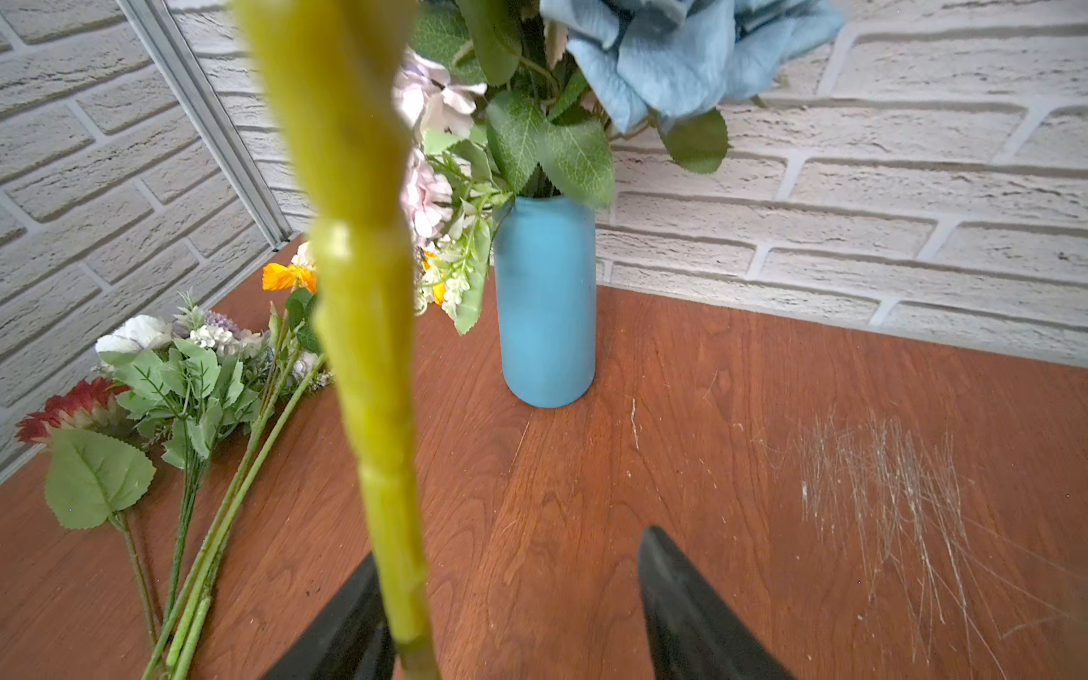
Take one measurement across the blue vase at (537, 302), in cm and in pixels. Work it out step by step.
Actual size ≈ 8.3 cm
Edge pixels: (497, 303), (595, 301)
Size in the image = sqrt((595 - 497)^2 + (303 - 301)^2) = 98 px
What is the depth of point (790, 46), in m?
0.145
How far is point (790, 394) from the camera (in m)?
0.379
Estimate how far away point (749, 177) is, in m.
0.395
